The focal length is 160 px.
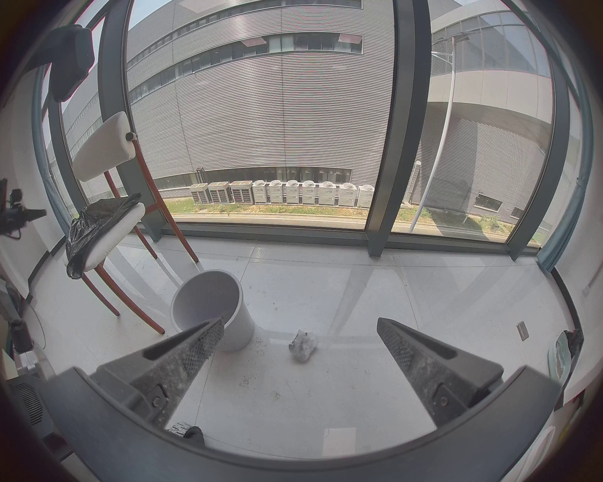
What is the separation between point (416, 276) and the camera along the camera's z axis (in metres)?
0.74

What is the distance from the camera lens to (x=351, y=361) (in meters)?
0.47

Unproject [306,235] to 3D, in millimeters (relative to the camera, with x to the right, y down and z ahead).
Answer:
(27, -34, 910)

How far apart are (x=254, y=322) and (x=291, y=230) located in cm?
53.8

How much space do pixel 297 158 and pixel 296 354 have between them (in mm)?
807

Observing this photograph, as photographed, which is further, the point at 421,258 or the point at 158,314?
the point at 421,258

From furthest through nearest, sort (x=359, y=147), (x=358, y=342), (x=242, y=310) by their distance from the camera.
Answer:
(x=359, y=147) > (x=358, y=342) > (x=242, y=310)

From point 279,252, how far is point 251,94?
2.559 ft

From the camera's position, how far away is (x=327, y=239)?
0.91 m

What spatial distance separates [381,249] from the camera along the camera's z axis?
0.81 metres

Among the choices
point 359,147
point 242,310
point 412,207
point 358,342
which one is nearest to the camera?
point 242,310

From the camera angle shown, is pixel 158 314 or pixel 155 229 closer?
pixel 158 314

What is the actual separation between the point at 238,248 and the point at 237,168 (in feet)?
1.45

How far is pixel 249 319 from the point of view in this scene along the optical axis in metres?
0.51

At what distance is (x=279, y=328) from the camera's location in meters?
0.57

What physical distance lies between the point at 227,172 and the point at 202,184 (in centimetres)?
19.5

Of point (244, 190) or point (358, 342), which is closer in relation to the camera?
point (358, 342)

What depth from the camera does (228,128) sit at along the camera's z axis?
64.4cm

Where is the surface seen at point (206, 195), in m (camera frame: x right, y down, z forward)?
(-0.583, -0.287, 0.899)

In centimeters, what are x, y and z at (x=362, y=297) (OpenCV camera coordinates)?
(26.7, 24.4, 66.6)

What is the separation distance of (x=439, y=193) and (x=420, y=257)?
1.283 ft

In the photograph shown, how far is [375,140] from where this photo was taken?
24.67 inches

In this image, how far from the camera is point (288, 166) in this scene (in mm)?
760
